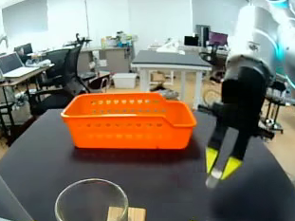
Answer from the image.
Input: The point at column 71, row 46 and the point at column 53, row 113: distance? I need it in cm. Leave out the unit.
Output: 399.9
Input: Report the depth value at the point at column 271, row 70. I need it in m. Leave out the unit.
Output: 0.300
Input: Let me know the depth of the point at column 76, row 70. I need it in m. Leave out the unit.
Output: 1.811
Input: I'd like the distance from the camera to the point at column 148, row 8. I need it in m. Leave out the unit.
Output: 4.646
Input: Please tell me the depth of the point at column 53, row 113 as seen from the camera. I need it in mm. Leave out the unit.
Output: 644
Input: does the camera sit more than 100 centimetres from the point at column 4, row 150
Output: yes
